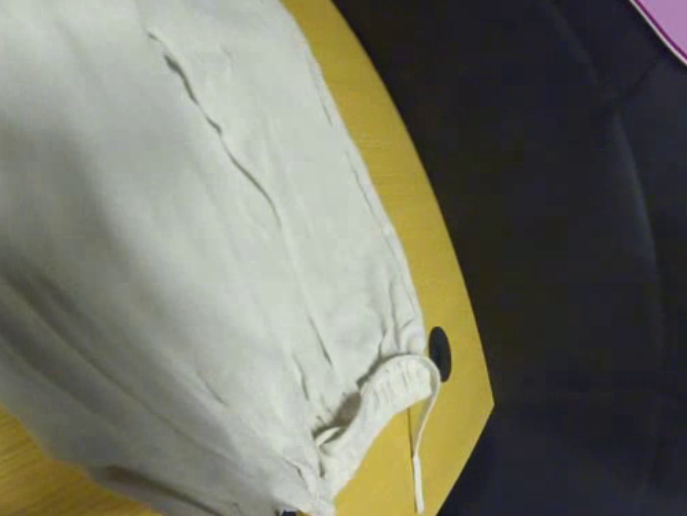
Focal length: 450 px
1. i need the depth for the spot at pixel (332, 233)
Round it. Reply in plain English.
I'd estimate 29 centimetres.
2. The spot at pixel (357, 159) and the spot at pixel (567, 352): which is further from the camera? Reply in plain English.
The spot at pixel (567, 352) is the more distant one.
3. More than 5.3 centimetres between the camera and the spot at pixel (17, 345)? (Y/N)
Y.
4. How far is the spot at pixel (17, 345) away from the spot at pixel (357, 159)? Round it. Reply in plain English.
approx 31 centimetres
5. What's the 3D distance the spot at pixel (573, 446) to the spot at pixel (567, 352)? Round it. Reply in plain English.
Straight line: 15 centimetres.
6. Depth of the spot at pixel (573, 446) from the viewer? Round it. Reply in plain English.
The camera is 49 centimetres from the spot at pixel (573, 446).
7. depth from camera for the spot at pixel (22, 408)
Round it. Reply in plain English.
Roughly 10 centimetres.
